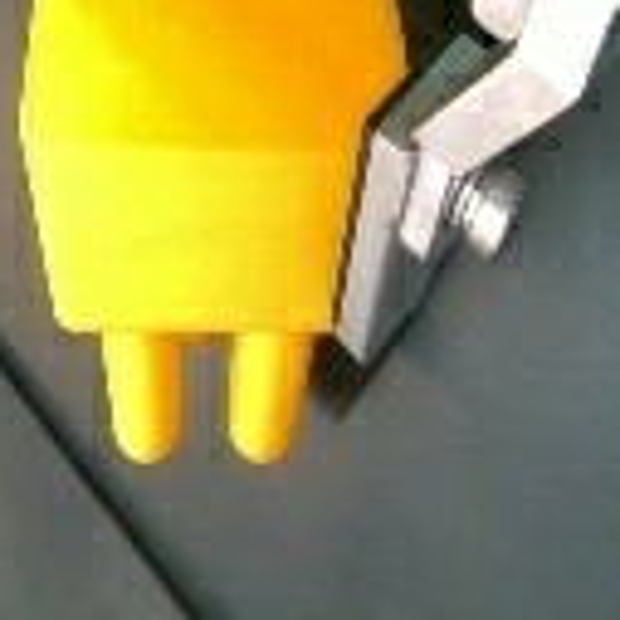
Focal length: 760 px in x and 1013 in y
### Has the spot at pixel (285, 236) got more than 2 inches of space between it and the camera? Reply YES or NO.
YES

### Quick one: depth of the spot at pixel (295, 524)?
Maybe 12.5 inches.

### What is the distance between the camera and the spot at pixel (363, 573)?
The spot at pixel (363, 573) sits about 12.1 inches away.

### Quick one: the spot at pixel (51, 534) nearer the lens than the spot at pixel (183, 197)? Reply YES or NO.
NO

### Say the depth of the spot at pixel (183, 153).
Depth: 4.8 inches.

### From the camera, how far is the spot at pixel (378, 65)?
Around 5.3 inches.

